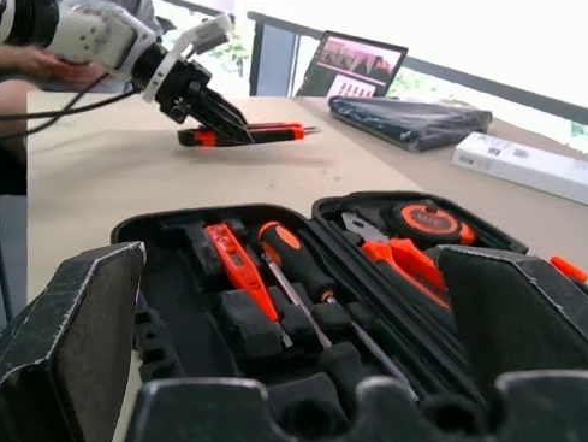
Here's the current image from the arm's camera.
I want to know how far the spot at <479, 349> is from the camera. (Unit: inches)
3.4
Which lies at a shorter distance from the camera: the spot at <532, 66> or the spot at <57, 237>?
spot at <57, 237>
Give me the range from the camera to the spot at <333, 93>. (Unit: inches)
47.9
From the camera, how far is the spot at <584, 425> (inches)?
1.8
